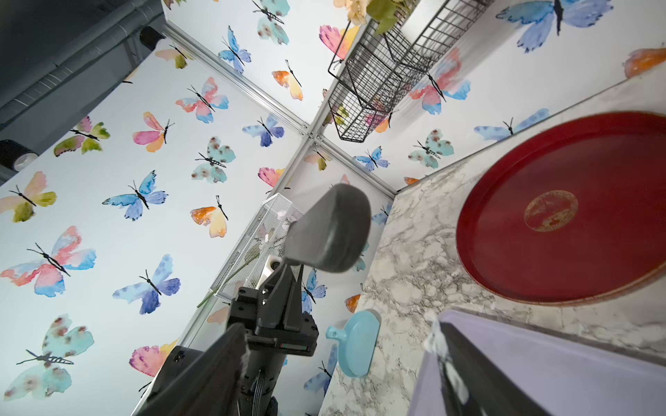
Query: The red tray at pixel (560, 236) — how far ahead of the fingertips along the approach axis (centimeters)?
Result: 22.2 centimetres
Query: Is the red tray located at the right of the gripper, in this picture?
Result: yes
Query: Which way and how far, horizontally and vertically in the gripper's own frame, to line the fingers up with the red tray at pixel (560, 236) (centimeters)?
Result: 32.4 centimetres to the right and 9.7 centimetres down
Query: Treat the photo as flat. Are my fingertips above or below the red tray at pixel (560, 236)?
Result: below
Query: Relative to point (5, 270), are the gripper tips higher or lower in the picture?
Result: lower
